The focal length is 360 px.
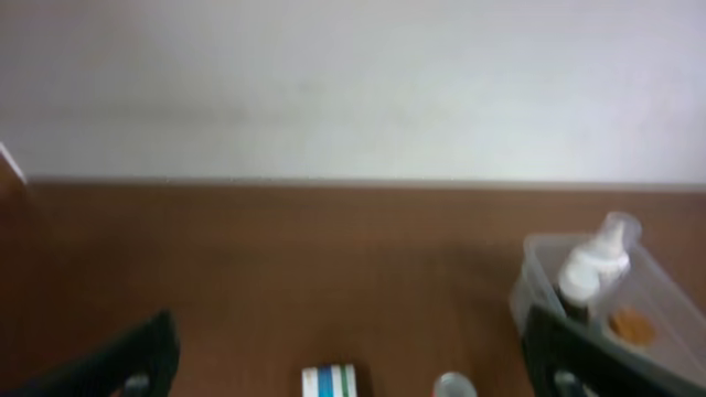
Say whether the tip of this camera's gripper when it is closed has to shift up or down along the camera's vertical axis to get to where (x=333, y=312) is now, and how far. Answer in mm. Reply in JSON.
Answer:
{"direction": "down", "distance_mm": 103}

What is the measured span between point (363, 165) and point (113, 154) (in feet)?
1.386

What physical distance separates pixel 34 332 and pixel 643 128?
2.932 ft

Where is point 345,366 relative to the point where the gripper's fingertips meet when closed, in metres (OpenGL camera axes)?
(-0.008, -0.146, -0.288)

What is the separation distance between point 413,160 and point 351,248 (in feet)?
0.651

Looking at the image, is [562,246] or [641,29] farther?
[641,29]

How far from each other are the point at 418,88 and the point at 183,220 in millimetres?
410

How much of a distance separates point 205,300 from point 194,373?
9.1cm

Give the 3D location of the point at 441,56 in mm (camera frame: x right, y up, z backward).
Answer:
(123, 199, -499)

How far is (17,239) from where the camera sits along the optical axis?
517mm

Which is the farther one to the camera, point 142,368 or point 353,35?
point 353,35

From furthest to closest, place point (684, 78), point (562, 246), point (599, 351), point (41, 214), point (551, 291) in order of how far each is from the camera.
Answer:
point (41, 214), point (684, 78), point (562, 246), point (551, 291), point (599, 351)

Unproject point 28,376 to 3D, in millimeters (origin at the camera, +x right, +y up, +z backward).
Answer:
(-339, -184, -370)

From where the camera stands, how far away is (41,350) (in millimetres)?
391

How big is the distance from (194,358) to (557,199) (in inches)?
23.27

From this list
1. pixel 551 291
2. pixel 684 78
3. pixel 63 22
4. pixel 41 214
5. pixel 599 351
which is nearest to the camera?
pixel 599 351

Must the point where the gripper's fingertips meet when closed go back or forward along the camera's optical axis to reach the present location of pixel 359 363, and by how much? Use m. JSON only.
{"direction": "forward", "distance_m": 0.291}

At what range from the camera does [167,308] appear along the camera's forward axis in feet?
1.425

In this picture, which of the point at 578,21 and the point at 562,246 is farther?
the point at 578,21

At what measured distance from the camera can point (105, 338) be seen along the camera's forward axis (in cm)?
40.3

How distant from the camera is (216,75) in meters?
0.513

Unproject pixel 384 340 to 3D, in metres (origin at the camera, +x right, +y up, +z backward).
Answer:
(0.035, -0.160, -0.407)

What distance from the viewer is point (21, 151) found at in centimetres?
59.3

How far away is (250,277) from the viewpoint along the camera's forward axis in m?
0.473

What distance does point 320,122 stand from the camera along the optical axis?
1.853 feet

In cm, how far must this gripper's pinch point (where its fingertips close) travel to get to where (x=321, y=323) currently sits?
34.8

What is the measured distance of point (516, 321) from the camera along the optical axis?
42.6 cm
